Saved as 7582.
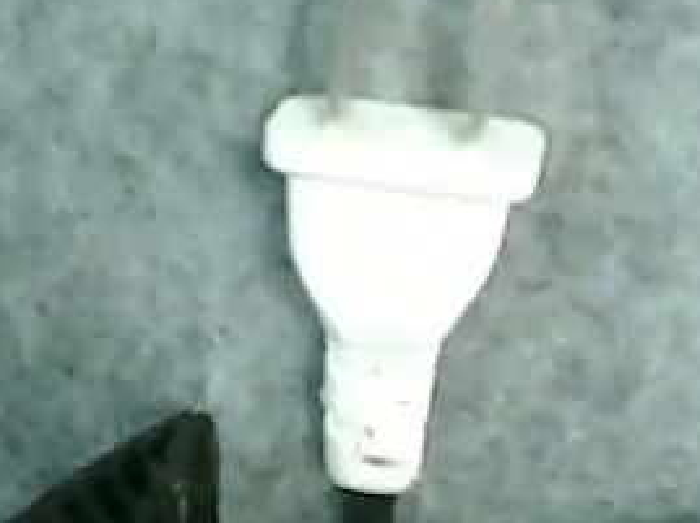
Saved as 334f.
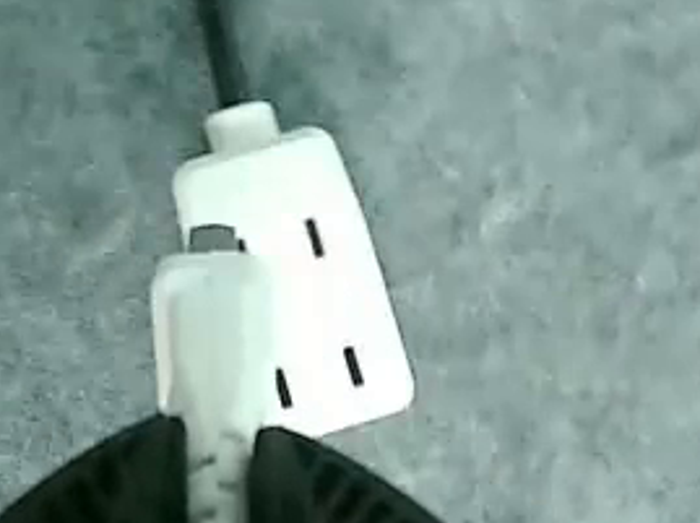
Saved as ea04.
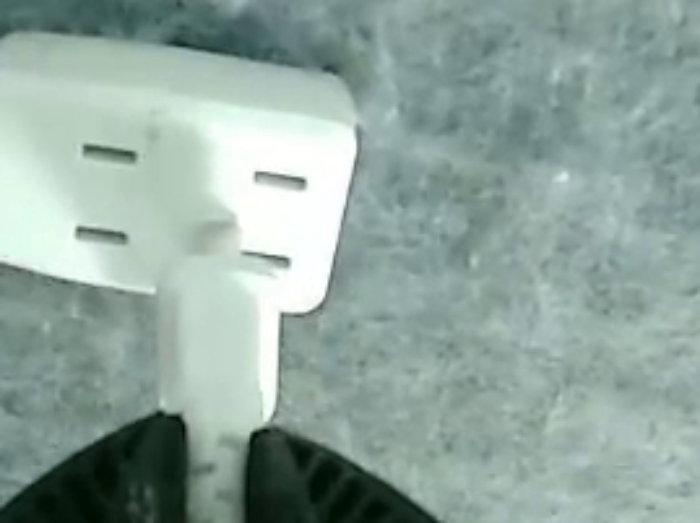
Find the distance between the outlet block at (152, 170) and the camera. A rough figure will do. The camera is 151 mm from the outlet block at (152, 170).
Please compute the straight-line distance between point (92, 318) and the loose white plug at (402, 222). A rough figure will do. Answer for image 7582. About 37 mm apart.
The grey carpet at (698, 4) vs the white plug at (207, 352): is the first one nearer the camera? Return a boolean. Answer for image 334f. False
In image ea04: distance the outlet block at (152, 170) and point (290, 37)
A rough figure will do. That's roughly 26 mm.
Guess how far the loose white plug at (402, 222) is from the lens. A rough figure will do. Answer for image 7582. Approximately 113 mm.
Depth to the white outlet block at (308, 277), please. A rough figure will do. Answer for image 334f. About 186 mm.
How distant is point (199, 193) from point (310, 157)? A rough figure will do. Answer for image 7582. The distance is about 15 mm.
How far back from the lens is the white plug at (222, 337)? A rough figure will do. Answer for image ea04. Estimated at 133 mm.
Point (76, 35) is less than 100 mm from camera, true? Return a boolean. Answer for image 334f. False
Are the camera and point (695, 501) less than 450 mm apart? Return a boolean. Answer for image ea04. True
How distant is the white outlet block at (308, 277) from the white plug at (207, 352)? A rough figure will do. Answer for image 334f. My estimate is 57 mm.
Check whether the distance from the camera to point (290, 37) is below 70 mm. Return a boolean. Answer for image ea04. False
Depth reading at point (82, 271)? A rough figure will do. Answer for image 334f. It's about 201 mm away.
